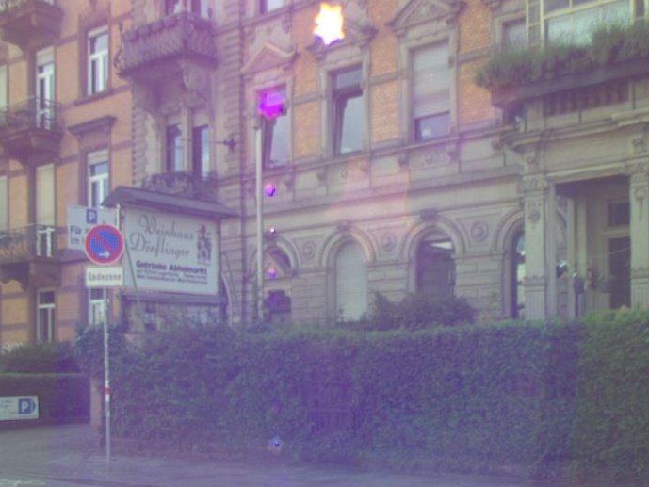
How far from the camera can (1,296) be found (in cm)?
2934

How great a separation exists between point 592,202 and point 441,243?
343 cm

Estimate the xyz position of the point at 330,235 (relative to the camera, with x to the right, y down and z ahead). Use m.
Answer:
(0.12, -0.15, 21.45)

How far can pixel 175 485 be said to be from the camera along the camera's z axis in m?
12.2

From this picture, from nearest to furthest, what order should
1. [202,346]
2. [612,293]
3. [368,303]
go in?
1. [202,346]
2. [612,293]
3. [368,303]

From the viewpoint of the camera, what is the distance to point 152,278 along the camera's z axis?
1771 centimetres

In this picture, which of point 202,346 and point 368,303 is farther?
point 368,303

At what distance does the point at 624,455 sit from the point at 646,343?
1.29 m

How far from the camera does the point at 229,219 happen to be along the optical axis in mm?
19098

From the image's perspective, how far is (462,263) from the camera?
1934 cm

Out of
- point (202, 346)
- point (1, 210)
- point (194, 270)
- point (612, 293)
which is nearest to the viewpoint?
point (202, 346)

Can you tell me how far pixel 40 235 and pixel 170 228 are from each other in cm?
1211

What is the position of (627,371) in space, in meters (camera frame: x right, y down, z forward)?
(3.44, 1.43, 10.85)

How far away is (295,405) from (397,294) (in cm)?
670

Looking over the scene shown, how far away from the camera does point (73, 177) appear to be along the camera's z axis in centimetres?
2747

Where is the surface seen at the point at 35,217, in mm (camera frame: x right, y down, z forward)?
(-8947, -782, 28824)

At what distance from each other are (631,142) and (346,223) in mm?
7207

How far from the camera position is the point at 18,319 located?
2866cm

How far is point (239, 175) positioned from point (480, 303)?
286 inches

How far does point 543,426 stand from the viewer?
1148cm

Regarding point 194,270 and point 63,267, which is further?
point 63,267

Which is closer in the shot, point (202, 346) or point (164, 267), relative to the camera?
point (202, 346)

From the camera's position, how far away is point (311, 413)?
1379cm
